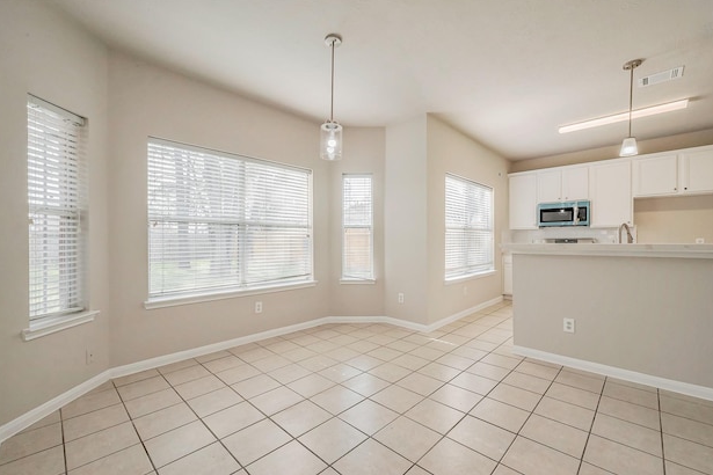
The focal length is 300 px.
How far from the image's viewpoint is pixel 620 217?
491 cm

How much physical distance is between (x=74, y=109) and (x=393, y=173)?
10.7 feet

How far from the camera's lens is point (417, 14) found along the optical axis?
2219 millimetres

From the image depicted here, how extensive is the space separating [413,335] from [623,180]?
434 cm

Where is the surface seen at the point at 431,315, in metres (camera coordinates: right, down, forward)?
(1.00, 1.04, 4.03)

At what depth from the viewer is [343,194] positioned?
4399 mm

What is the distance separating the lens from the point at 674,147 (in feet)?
15.3

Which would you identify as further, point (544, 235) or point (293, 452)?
point (544, 235)

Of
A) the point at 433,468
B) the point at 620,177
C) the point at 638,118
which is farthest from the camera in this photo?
the point at 620,177

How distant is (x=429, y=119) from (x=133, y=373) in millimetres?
4227

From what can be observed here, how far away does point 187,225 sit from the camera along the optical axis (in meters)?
3.12

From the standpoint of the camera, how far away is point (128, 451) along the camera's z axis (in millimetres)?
1767

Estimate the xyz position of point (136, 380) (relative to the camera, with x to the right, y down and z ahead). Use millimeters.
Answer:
(-1888, 1229, 2616)

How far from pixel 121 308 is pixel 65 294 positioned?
41cm

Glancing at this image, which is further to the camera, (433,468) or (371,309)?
(371,309)

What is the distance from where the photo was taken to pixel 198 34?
2431mm

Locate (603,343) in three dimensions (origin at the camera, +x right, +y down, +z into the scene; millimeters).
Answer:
(2247, 966, 2736)

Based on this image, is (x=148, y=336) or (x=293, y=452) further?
(x=148, y=336)

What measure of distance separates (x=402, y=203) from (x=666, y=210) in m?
4.32

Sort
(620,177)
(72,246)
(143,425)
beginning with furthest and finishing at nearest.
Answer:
(620,177) > (72,246) > (143,425)

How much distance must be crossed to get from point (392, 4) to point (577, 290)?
2.92m

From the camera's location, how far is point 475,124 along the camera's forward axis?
171 inches

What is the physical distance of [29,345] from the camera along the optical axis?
205 cm
